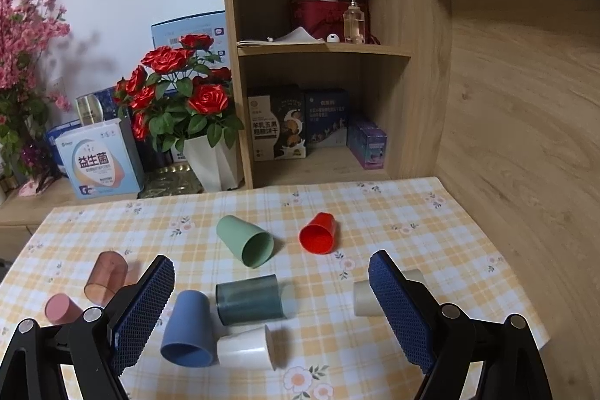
Operator: Is the green cup seen at (231, 228) narrow enough for the jaws at an opening of 4.7 cm?
Robot: no
Operator: If the robot picked up the red cup seen at (317, 236), would it need to carry it left or right to reach the flower vase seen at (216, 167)?
Robot: left
Operator: For the green cup seen at (231, 228) to reach the flower vase, which vertical direction in the image does it need to move?
Robot: up
Operator: is the red cup seen at (317, 236) down or up from the flower vase in the photo? one word answer
Robot: down
Operator: The flower vase is staying where it is; to get the white cup seen at (245, 351) there, must it go farther from the camera or closer to it?
Robot: farther
Operator: If the green cup seen at (231, 228) were pushed to the white cup seen at (245, 351), would it move closer to the viewer or farther from the viewer?
Robot: closer
Operator: To place the flower vase at the white cup seen at (245, 351), would a person move it down or up in the picture?
Robot: down
